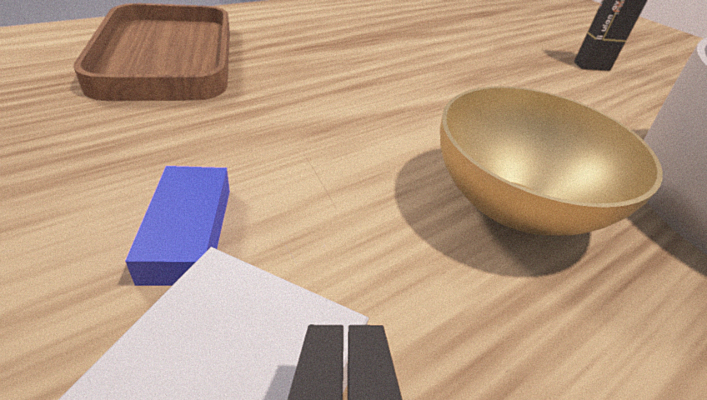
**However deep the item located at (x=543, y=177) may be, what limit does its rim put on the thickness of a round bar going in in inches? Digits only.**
3.9

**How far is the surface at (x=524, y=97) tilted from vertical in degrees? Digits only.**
4

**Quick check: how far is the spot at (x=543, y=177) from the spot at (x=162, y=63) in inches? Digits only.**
11.0

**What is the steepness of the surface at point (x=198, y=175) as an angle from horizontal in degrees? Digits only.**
0

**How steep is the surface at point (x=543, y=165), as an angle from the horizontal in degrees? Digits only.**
41

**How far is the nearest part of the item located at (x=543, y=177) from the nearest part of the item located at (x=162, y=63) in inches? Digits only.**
6.3

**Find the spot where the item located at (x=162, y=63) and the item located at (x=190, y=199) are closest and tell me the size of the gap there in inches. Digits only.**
3.7

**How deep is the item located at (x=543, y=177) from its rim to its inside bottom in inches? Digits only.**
1.8

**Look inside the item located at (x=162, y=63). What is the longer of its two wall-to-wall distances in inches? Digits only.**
5.4

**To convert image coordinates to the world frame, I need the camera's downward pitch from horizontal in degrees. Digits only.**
41

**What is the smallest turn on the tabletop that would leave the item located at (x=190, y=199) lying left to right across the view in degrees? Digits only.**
86

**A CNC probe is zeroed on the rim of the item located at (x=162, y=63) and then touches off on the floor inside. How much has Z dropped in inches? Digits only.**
0.5

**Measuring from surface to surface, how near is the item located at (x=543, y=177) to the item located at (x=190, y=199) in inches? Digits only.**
4.3

